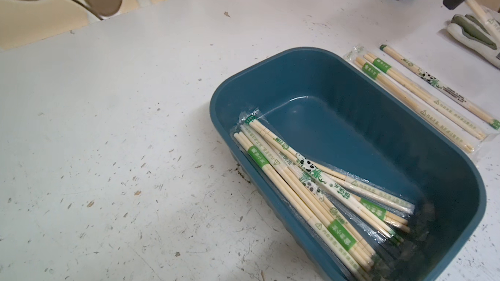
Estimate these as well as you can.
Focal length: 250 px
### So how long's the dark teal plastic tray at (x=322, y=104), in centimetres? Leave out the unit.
24.7

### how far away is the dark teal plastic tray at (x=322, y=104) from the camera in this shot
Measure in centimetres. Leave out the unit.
33.0

